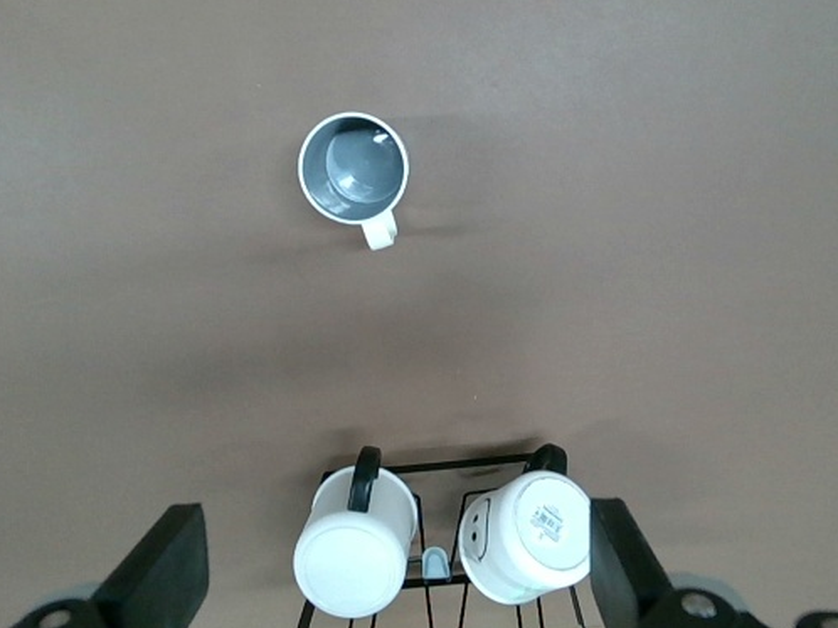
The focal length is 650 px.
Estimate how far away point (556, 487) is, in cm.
51.1
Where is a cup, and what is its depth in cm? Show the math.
Pixel: (354, 546)
Edge pixels: (332, 615), (381, 468)
Apparent span = √((381 - 332)² + (615 - 468)²) = 155 px
Real span ≈ 11.7 cm
Depth = focal length · real span / apparent span = 650 · 11.7 / 155 = 49.1 cm
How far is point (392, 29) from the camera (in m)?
0.547
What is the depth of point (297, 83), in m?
0.558
